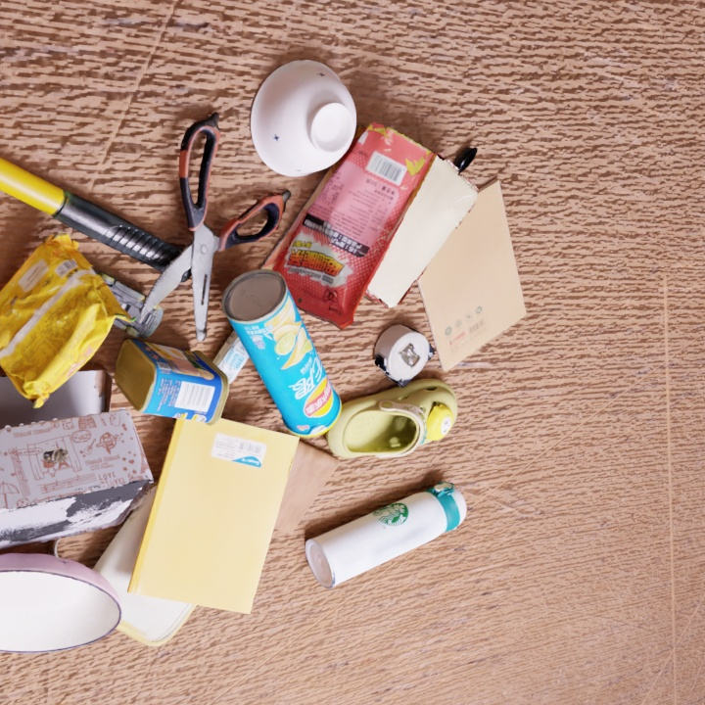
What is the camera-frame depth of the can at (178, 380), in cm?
90.8
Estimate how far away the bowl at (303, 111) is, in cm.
90.5
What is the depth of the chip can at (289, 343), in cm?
96.0
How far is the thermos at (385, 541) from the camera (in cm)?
118.3
